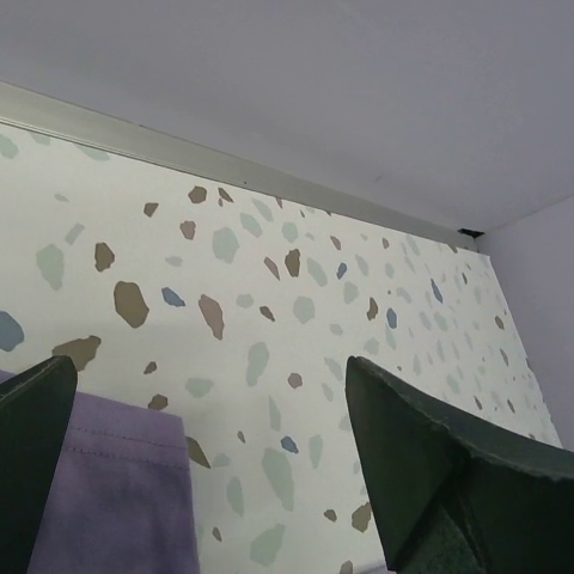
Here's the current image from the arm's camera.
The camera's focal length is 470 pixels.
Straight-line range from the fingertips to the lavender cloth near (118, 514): 56 mm.
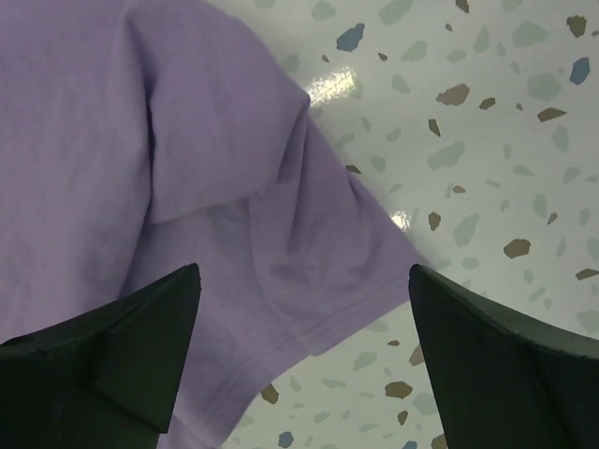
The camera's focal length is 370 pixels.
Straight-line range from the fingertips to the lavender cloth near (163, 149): 127 mm.
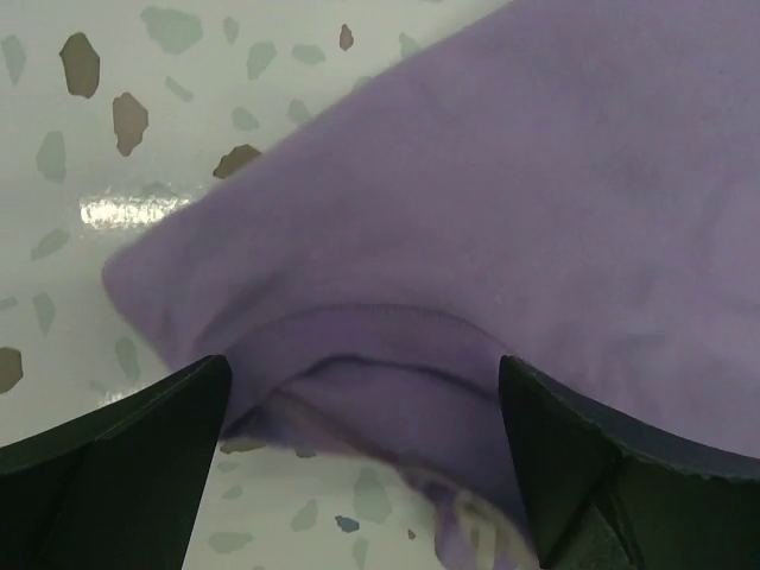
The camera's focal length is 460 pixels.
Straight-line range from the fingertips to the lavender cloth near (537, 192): 98 mm.
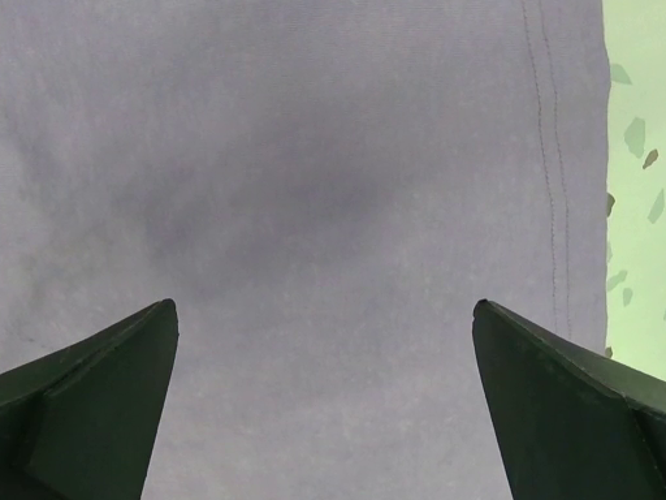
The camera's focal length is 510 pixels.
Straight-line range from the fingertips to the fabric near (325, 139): 68 mm.
